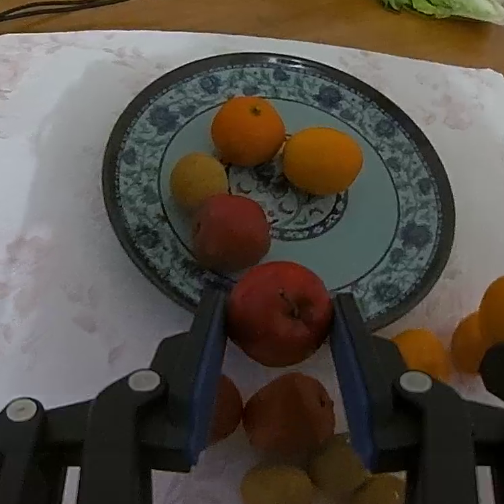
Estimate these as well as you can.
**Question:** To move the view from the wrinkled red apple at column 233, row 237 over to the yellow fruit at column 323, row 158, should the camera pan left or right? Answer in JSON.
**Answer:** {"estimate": "right"}

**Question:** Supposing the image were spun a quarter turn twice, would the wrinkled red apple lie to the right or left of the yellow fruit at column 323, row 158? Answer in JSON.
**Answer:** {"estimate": "right"}

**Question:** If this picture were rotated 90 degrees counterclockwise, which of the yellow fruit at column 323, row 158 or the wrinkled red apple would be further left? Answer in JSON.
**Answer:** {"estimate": "the yellow fruit"}

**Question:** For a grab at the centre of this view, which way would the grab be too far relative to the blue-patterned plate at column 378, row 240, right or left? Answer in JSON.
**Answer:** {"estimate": "left"}

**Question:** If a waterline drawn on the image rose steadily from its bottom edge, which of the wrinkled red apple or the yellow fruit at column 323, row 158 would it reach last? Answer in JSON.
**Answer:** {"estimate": "the yellow fruit"}

